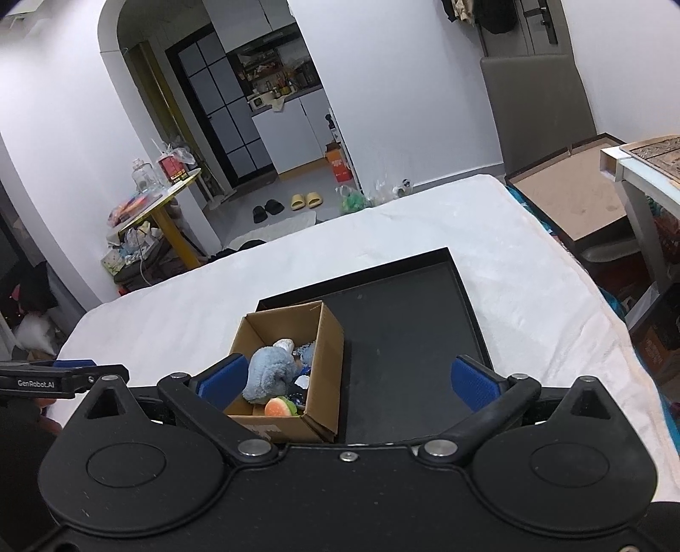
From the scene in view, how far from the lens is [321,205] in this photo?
2.201 meters

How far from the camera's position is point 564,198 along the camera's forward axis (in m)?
0.620

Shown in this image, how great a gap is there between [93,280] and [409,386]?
6.306 feet

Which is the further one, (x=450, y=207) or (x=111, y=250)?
(x=111, y=250)

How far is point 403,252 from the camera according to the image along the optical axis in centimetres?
69.4

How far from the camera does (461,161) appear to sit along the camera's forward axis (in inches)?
67.62

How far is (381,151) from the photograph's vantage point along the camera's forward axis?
1690 millimetres

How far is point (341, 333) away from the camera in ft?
1.723

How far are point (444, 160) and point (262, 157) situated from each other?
2.261m

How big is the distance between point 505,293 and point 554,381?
186 millimetres

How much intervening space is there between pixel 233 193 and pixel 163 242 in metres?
1.902

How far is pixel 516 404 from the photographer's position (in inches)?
2.79

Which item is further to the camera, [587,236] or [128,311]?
[128,311]

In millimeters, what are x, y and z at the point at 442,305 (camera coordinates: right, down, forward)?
(160, 45, 532)

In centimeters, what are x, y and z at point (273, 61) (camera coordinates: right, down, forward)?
(-77.3, -220.3, 258.2)

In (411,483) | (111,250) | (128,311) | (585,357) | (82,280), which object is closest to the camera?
(411,483)

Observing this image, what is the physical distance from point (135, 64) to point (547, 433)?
13.031 feet

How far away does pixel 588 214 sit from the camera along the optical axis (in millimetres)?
555

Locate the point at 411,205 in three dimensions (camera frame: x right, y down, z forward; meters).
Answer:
(0.169, -0.202, 0.836)

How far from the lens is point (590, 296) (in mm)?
408

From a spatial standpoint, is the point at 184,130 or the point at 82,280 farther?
the point at 184,130

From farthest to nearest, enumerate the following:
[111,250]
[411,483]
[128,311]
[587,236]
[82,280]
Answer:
[111,250], [82,280], [128,311], [587,236], [411,483]

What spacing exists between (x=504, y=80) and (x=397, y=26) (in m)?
0.914
